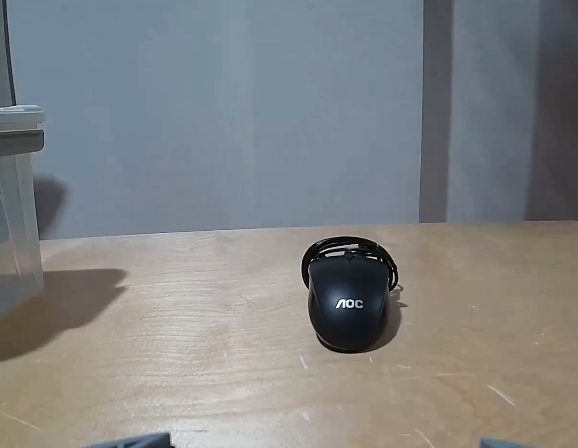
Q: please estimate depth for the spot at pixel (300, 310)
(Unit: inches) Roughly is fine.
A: 14 in.
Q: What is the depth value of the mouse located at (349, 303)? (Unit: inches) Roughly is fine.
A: 12 in.
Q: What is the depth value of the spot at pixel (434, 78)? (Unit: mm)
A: 1593 mm.
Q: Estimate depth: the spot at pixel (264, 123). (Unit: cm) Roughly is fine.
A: 143 cm.
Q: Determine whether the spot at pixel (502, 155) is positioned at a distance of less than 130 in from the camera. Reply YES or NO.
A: YES.
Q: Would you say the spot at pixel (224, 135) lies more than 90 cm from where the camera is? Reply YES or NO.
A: YES.
